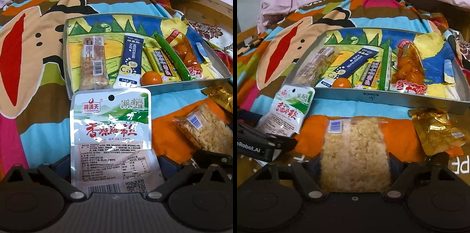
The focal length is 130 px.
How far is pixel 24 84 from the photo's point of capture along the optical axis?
0.583 ft

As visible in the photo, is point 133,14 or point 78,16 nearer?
point 78,16

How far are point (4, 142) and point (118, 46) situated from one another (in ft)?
0.90

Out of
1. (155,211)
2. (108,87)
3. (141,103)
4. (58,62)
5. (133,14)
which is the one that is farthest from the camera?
(133,14)

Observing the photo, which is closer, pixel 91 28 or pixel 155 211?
pixel 155 211

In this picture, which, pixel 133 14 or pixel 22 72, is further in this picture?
pixel 133 14

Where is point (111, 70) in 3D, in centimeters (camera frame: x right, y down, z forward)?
(-0.9, -8.2, 22.8)

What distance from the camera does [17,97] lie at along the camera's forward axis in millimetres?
167

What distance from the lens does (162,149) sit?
0.15m

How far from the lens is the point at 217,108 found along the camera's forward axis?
19.8 cm

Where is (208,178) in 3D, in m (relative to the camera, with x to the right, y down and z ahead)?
(0.059, 0.038, 0.062)

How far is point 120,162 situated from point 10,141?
0.14 meters

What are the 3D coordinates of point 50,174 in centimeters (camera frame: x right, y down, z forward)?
(-4.5, 3.8, 7.5)

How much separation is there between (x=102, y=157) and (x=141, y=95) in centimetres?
8.6

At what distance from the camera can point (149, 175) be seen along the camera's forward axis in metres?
0.12

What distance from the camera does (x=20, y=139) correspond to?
0.444ft

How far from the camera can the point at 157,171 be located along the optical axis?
0.12 meters

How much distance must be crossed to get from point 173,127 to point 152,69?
127 millimetres

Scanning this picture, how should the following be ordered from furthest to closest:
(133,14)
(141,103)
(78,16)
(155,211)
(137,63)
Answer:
1. (133,14)
2. (78,16)
3. (137,63)
4. (141,103)
5. (155,211)

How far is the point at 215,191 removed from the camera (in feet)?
0.15

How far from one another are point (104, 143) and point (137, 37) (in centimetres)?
26.6

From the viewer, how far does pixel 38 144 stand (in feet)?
0.45

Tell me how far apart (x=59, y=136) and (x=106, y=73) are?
10.9 centimetres
